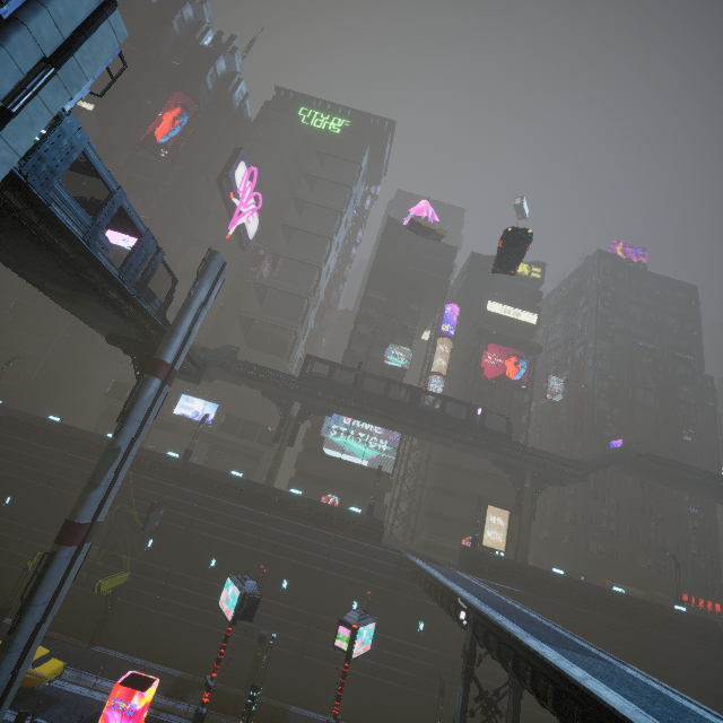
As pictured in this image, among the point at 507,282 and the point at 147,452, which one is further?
the point at 507,282

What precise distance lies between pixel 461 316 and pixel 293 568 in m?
42.9

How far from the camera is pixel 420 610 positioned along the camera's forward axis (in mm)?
29969

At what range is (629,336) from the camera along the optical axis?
54.8 metres

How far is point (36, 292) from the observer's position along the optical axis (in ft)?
160

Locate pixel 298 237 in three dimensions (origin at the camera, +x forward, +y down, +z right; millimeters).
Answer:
(60594, -20734, -10509)

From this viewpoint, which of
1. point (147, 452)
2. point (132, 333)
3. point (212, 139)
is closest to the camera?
point (132, 333)

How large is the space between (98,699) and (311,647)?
13747 millimetres

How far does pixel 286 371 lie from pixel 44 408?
31.9 metres

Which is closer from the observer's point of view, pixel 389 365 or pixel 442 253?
pixel 389 365

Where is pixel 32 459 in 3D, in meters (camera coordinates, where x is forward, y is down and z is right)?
(31.06, 8.40, -28.30)

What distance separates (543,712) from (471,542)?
494 inches

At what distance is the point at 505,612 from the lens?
16781 millimetres

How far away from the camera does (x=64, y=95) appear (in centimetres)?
1116

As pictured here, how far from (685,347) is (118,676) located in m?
77.7

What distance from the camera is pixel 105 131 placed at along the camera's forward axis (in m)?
62.0

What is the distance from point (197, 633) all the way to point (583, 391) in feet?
173

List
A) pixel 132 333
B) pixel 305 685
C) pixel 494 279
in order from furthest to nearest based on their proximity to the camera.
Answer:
pixel 494 279, pixel 305 685, pixel 132 333

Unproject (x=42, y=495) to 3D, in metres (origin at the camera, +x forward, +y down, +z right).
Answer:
(30.23, 11.20, -26.69)

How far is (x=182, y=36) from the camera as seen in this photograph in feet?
238

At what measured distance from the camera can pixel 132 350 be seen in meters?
21.9

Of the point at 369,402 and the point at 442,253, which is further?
the point at 442,253

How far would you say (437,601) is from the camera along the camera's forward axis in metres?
23.7
